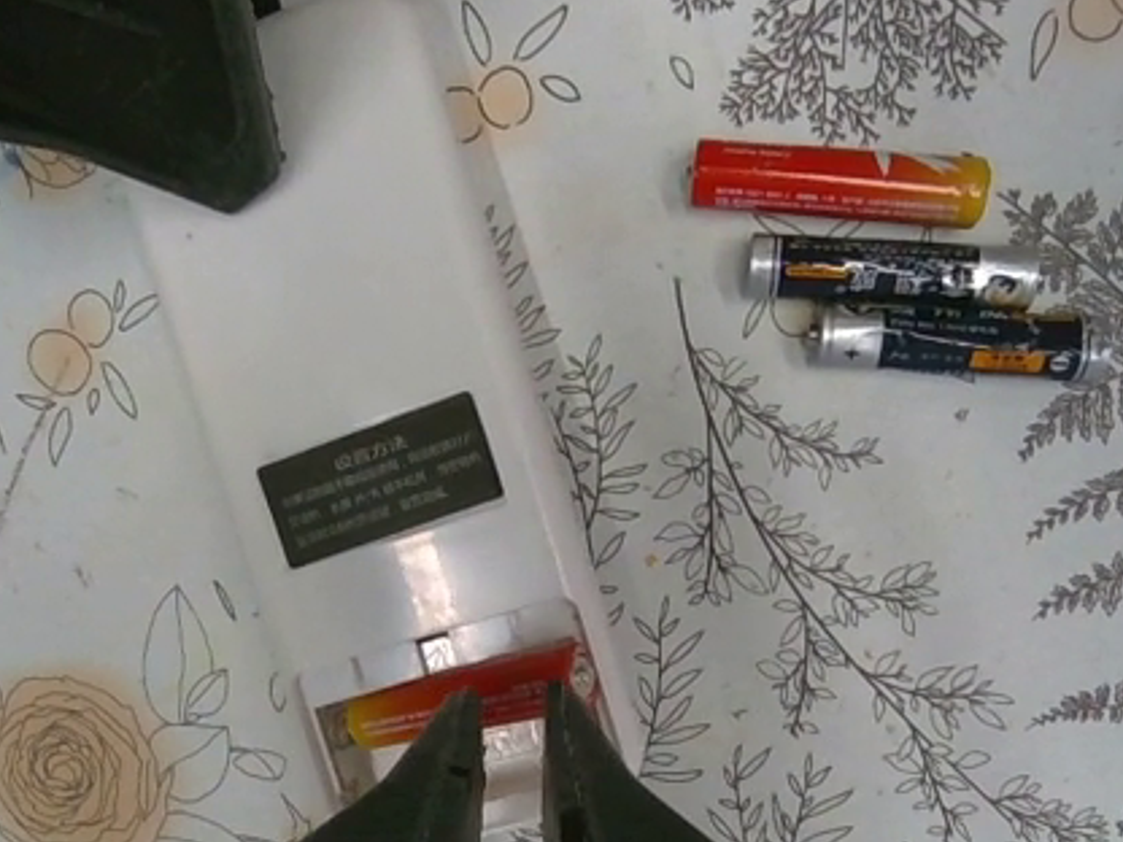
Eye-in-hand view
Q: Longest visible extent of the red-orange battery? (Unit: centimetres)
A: 4.3 centimeters
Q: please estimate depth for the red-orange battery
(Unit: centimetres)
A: 15.8 centimeters
